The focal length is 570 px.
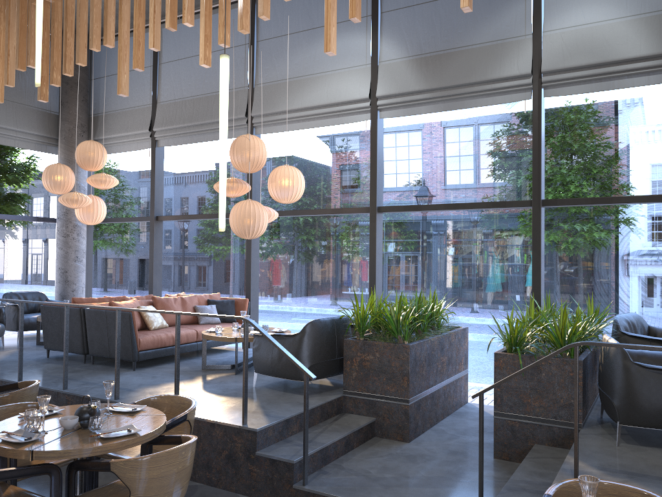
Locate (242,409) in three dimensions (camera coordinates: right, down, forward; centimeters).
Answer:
(-70, 128, 456)

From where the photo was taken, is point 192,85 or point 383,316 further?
point 192,85

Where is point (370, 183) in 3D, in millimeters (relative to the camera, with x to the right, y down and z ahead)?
(526, -860, 7589)

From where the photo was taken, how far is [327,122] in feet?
26.2

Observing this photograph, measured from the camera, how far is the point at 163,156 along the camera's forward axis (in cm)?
980

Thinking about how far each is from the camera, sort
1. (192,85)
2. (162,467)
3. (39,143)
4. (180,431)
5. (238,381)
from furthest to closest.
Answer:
(39,143) → (192,85) → (238,381) → (180,431) → (162,467)

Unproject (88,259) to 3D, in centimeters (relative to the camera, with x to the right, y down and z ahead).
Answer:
(-449, 20, 1061)

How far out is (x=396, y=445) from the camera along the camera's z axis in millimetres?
5212

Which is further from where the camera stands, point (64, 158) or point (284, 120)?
point (64, 158)

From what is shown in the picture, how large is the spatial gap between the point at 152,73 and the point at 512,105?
611cm

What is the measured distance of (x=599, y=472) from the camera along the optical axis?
3595 mm

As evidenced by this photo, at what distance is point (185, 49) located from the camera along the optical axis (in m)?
9.39

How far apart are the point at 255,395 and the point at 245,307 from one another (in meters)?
2.98

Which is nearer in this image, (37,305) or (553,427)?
(553,427)

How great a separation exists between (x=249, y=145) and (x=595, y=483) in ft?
18.2

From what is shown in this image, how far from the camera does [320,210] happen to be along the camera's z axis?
26.3 feet

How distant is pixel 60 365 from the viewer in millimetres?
7011

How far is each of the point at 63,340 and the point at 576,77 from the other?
6.91 meters

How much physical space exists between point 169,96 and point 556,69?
6.11 m

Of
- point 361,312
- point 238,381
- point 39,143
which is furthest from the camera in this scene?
point 39,143

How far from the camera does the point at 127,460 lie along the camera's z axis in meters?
3.17

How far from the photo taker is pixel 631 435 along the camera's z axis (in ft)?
14.4

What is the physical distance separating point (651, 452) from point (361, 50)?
19.2ft
